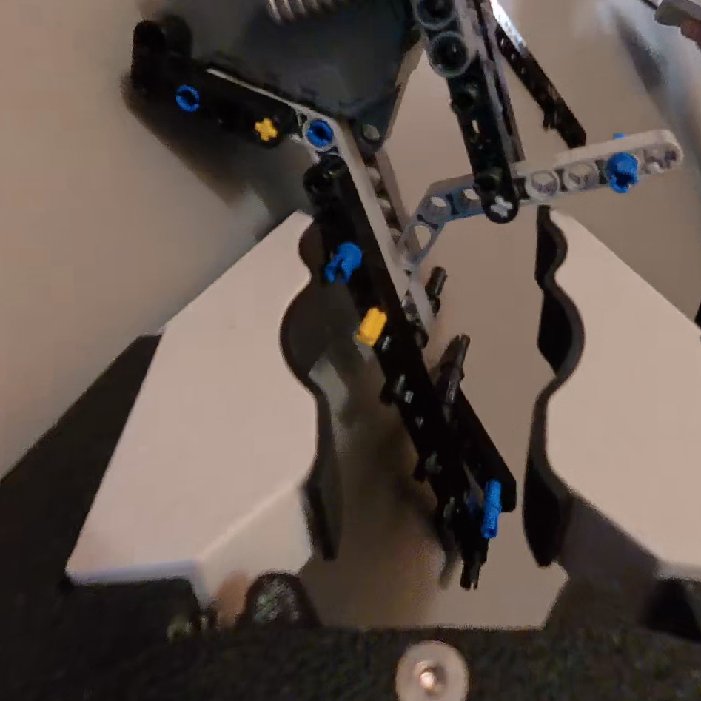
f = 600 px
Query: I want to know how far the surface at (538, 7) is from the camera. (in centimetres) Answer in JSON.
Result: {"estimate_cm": 25.2}
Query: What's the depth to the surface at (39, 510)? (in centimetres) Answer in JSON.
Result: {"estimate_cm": 7.7}
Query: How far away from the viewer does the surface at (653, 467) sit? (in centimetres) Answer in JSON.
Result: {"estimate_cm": 7.0}
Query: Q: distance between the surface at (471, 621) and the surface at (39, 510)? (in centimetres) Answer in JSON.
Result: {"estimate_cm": 14.3}
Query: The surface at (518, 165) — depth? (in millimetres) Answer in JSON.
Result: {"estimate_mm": 113}
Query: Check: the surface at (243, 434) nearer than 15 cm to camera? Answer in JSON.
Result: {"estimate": true}
